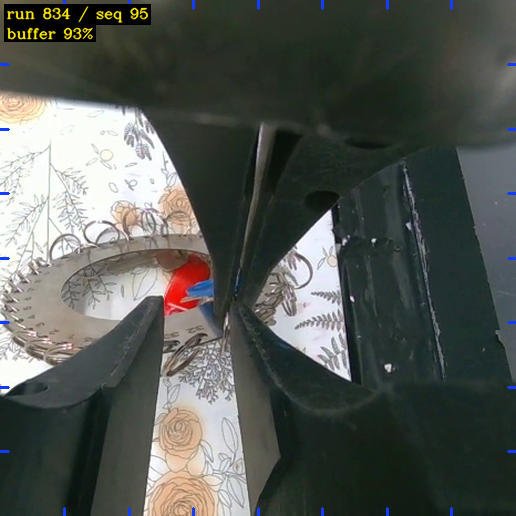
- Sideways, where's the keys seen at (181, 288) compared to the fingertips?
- 0.011 meters left.
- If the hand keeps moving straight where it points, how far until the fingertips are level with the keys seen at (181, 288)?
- 0.080 meters.
